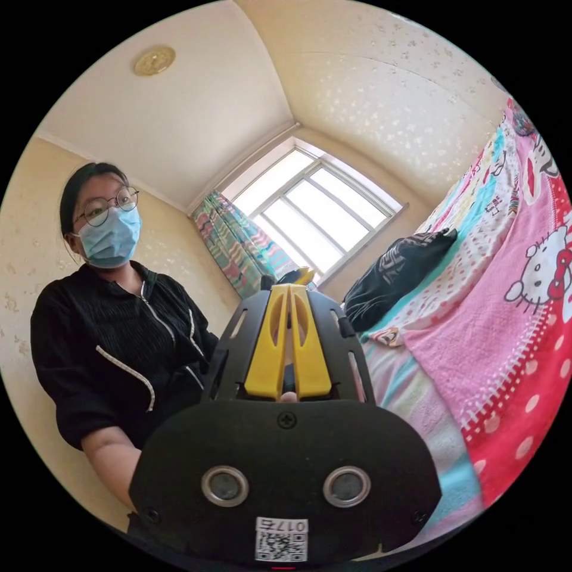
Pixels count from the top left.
> What's the distance from my viewpoint to the point at 198,264? (in m) Just the number.
1.70
> Work out how far the point at 268,149 is from the camera's viewpoint. (in m) Just the number.
2.08
> Which sits in front relative to the camera, the point at 203,259 or the point at 192,213?
point at 203,259
> quick q: the point at 296,243 farther from cam than the point at 353,262? Return a boolean.
True
> What distance separates the point at 196,201 from the camera? (in m) Just the number.
2.28
> I want to know how far the point at 203,259 is from the point at 192,213. (in m) Just the number.
1.12
> Please estimate how far the point at 296,243 lies from the point at 198,264. (in m) Just the number.
1.25
> What distance is there between the point at 353,262 and the point at 268,149? (in m) Just the number.
2.20
